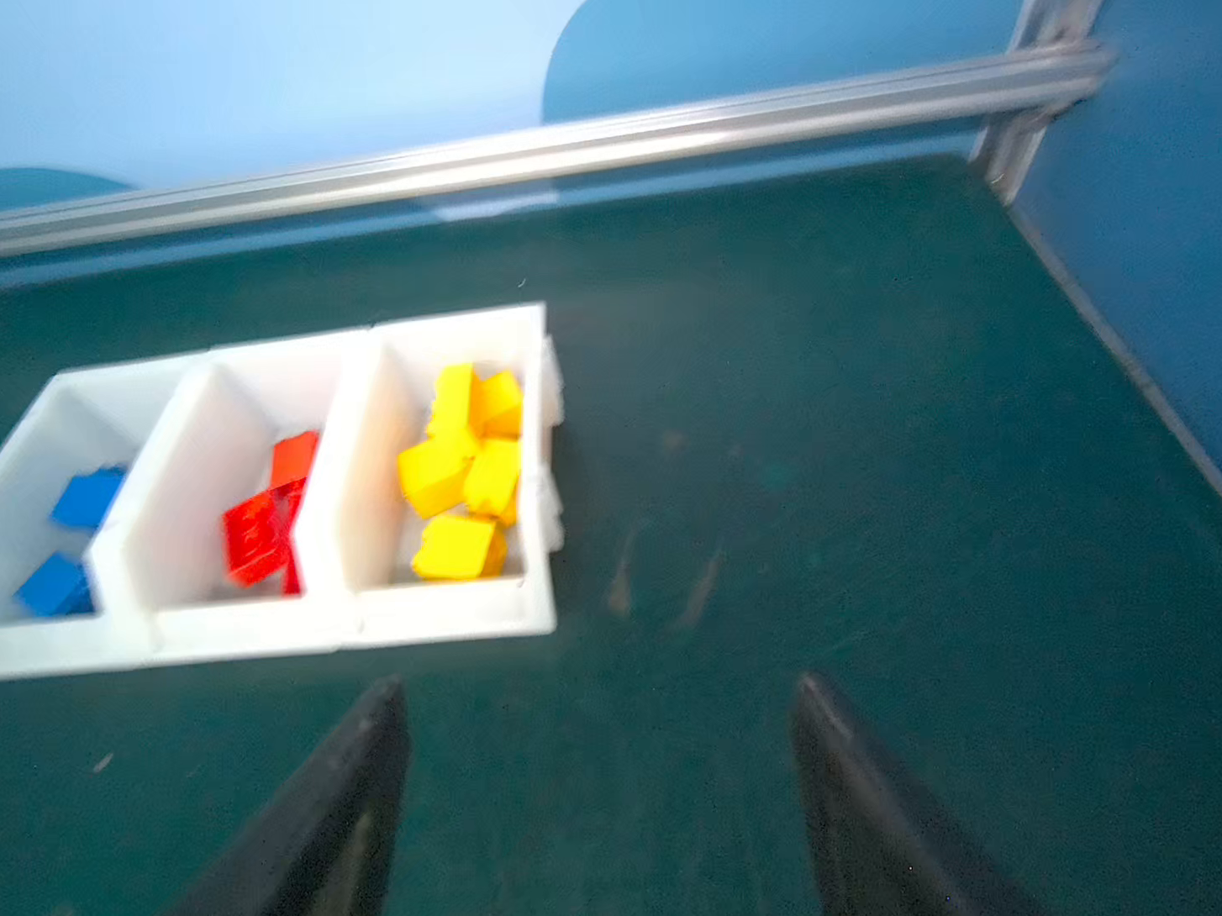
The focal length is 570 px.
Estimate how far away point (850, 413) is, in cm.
38.1
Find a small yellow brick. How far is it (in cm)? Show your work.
Position in the image: (434, 465)
Edge pixels: (401, 491), (470, 460)
Apparent size = √((470 - 401)² + (491 - 460)²) = 76 px
True size ≈ 4.6 cm
Depth = focal length × true size / apparent size = 570 × 4.6 / 76 = 34.5 cm
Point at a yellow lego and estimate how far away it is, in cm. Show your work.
Position in the image: (496, 469)
Edge pixels: (486, 515), (497, 439)
Apparent size = √((497 - 486)² + (515 - 439)²) = 77 px
True size ≈ 4.6 cm
Depth = focal length × true size / apparent size = 570 × 4.6 / 77 = 34.1 cm
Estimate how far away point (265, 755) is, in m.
0.305
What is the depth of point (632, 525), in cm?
35.6
